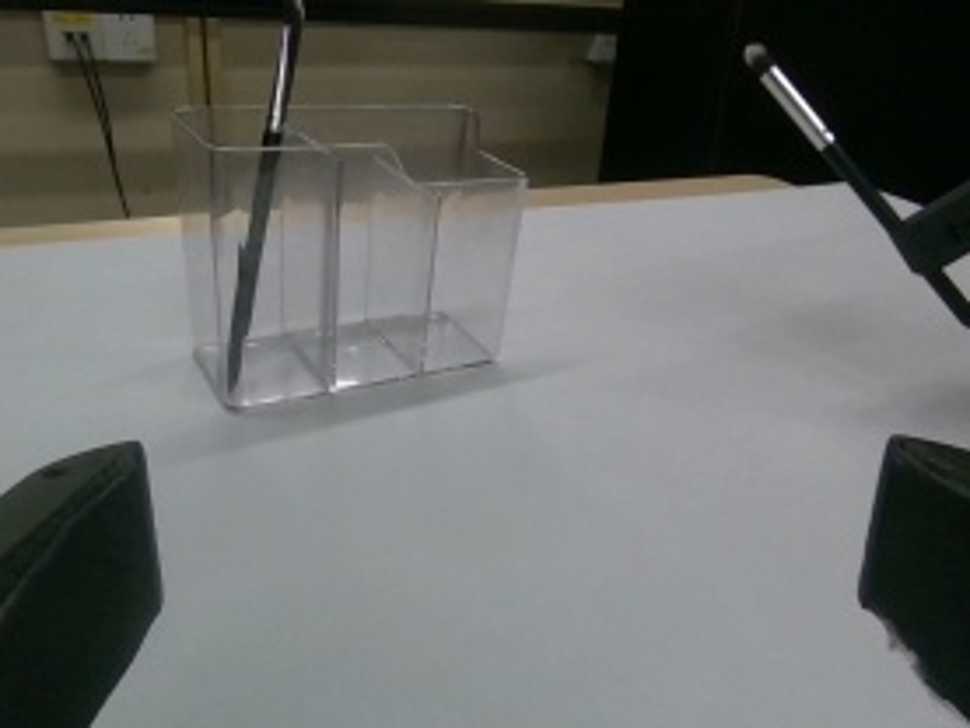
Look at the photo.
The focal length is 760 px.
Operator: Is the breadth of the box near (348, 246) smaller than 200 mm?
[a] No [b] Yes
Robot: [b]
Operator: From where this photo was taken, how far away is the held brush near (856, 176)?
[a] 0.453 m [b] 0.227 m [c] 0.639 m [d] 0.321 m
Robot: [d]
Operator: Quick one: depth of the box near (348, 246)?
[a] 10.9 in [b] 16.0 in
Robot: [a]
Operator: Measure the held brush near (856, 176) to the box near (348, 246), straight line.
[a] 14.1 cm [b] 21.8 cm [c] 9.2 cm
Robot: [b]
